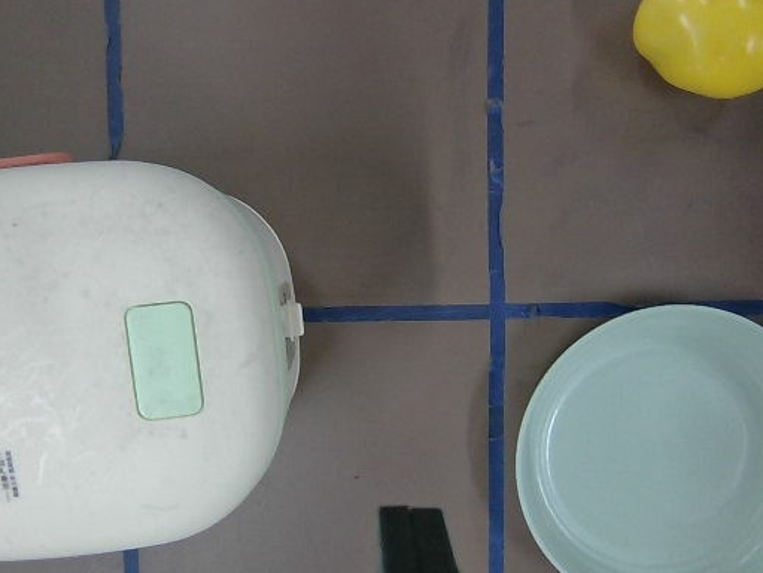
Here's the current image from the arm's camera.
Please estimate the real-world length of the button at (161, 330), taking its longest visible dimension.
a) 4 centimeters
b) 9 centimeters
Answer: a
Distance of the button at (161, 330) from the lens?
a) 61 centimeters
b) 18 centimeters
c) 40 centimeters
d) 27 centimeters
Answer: d
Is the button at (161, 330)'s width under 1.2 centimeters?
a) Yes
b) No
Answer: b
